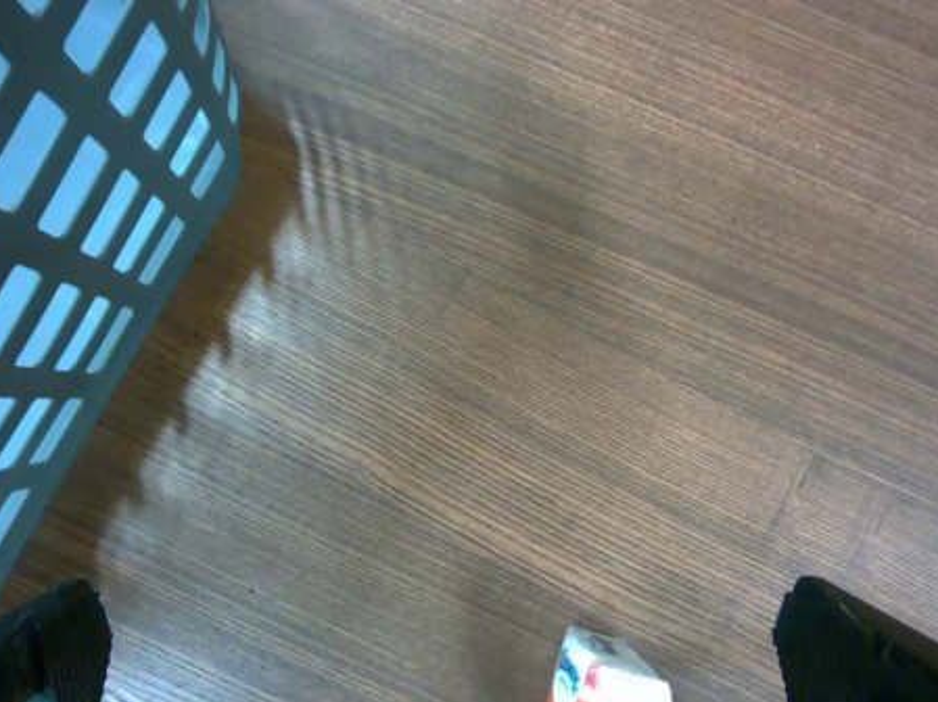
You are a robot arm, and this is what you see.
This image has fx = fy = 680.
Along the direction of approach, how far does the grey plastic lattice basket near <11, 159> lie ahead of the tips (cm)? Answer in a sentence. Measured along the approach axis, the fingertips are short of the grey plastic lattice basket near <11, 159> by 8 cm.
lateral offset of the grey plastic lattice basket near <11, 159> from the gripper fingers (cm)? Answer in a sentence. The horizontal offset in the image from the tool tip to the grey plastic lattice basket near <11, 159> is 9 cm left.
